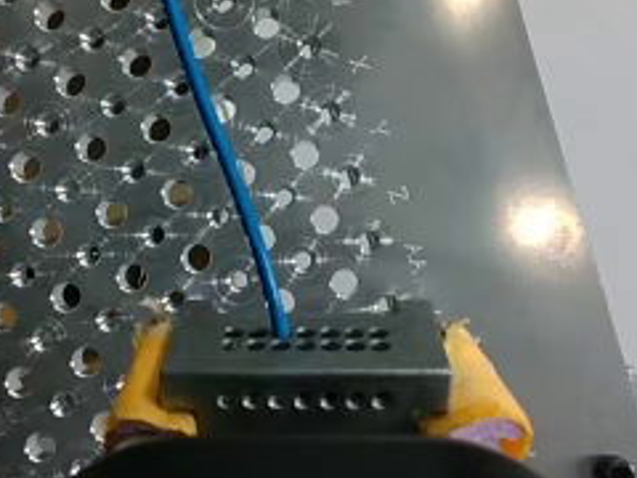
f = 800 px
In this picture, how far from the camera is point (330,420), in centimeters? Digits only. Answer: 11.2
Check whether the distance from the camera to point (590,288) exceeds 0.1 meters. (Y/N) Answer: Y
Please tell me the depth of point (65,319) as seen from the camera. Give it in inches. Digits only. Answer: 9.2
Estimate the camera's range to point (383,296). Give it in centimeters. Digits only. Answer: 23.6
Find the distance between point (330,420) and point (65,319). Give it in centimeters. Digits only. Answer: 14.3
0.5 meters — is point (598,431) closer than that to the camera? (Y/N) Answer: Y
